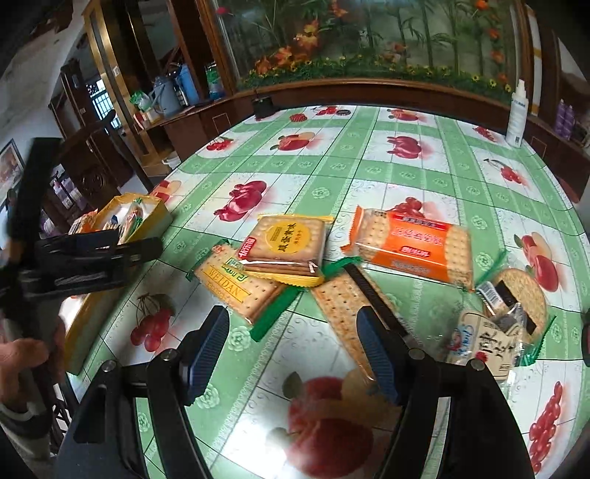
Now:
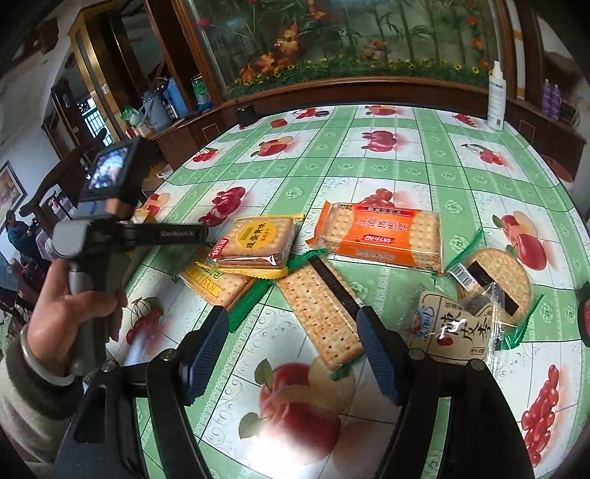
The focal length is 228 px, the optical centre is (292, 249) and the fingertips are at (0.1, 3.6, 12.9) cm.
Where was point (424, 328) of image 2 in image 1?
[464, 346]
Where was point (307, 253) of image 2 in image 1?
[342, 260]
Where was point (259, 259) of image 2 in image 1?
[293, 264]
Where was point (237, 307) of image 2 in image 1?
[264, 314]
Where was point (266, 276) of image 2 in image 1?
[301, 283]
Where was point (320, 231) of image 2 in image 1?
[355, 237]
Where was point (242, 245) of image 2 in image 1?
[273, 247]
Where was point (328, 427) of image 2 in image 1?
[359, 442]
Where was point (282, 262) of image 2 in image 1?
[319, 269]
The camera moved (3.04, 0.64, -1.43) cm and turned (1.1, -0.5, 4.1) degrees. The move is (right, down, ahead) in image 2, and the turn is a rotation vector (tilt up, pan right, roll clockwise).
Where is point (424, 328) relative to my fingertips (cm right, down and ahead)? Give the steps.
Match in image 1: (464, 346)
Lens distortion: too large to triangulate
Estimated depth ≈ 11.1 cm
Right of the camera ≈ 7.7 cm
Down from the camera ≈ 4.6 cm
From the fingertips = (right, down, depth) − fingertips = (7.7, 4.6, 11.1) − (0.1, 3.6, 12.9) = (7.6, 1.0, -1.8) cm
Between the fingers? no
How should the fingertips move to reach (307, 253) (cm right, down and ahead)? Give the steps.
Match in image 1: (342, 260)
Lens distortion: small
Without the rotation = (342, 260) rotated by (-1.1, 0.5, -4.1) degrees = (345, 261)
Parallax in x = 345 − 307 = 38 px
Pixels from centre = 345 − 292 = 53 px
Depth = (focal length × move right − pixels from centre × move ahead) / parallax = (228 × 3.04 − 53 × (-1.43)) / 38 = (693.12 − (-75.79)) / 38 = 768.91 / 38 = 20.2 cm
Right of the camera = (x − centre x) × depth / focal length = (307 − 292) × 20.2 / 228 = 1.3 cm
Down from the camera = (y − centre y) × depth / focal length = (253 − 249) × 20.2 / 228 = 0.4 cm
From the fingertips = (right, down, depth) − fingertips = (1.3, 0.4, 20.2) − (0.1, 3.6, 12.9) = (1.2, -3.2, 7.3) cm
Between the fingers? no
